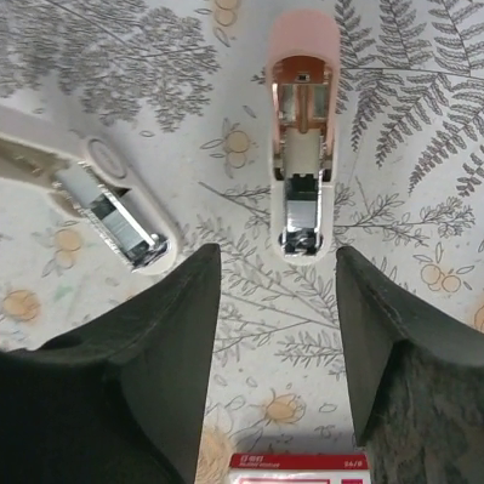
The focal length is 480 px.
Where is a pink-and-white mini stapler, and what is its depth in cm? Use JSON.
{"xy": [303, 56], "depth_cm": 13.3}
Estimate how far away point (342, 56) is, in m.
0.198
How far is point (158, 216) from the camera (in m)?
0.212
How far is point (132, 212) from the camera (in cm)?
20.5
